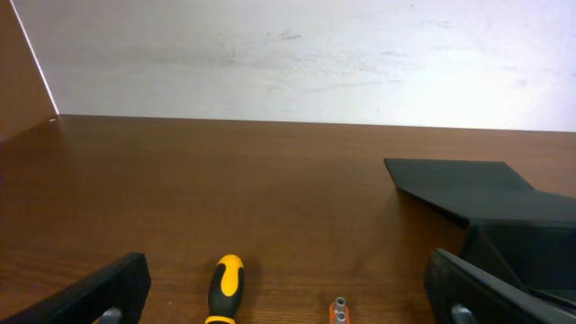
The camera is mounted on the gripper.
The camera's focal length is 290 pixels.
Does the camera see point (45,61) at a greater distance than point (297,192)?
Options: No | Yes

Yes

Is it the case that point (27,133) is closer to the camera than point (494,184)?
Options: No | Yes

No

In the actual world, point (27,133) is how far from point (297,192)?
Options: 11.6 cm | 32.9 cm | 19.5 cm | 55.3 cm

55.3 cm

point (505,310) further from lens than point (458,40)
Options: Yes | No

No

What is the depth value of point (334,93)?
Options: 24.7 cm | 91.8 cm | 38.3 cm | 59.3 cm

59.3 cm

